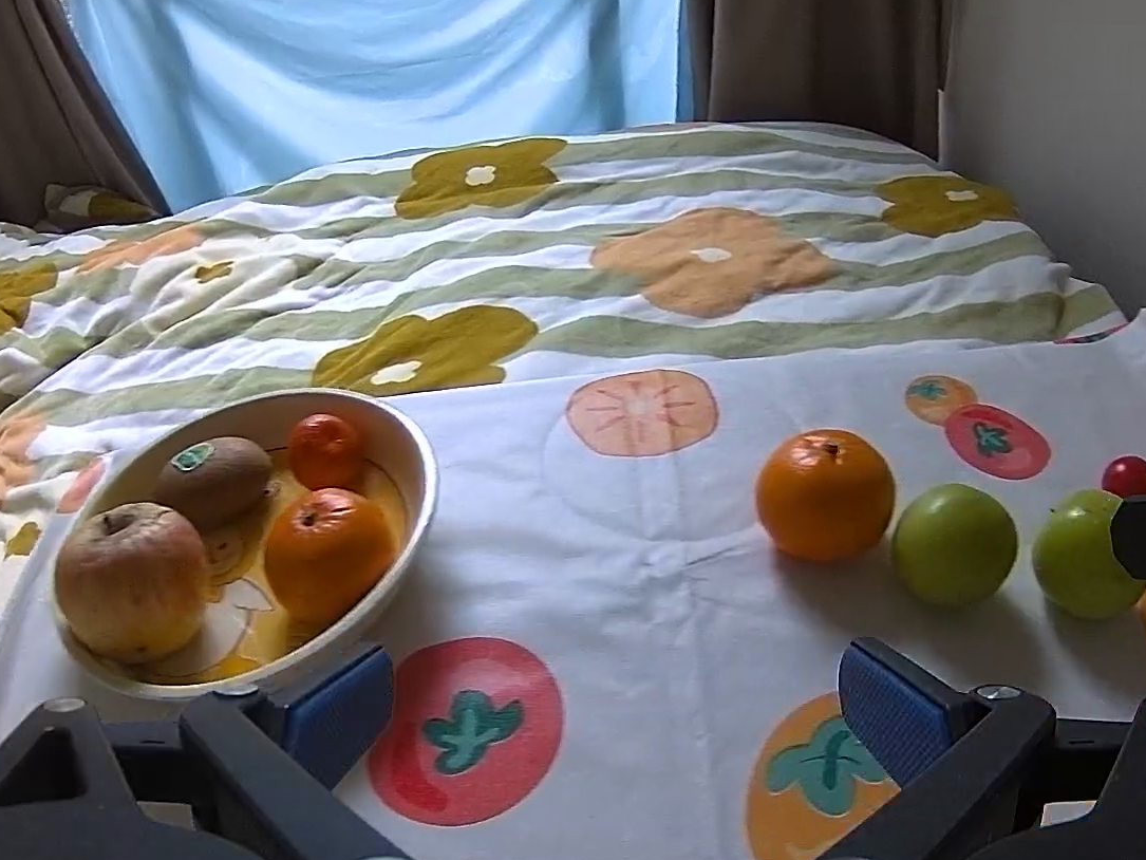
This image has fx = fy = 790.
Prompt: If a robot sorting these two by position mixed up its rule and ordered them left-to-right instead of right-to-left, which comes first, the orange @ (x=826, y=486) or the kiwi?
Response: The kiwi

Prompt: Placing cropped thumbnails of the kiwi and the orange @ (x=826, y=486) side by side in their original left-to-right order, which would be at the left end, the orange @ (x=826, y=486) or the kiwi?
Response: The kiwi

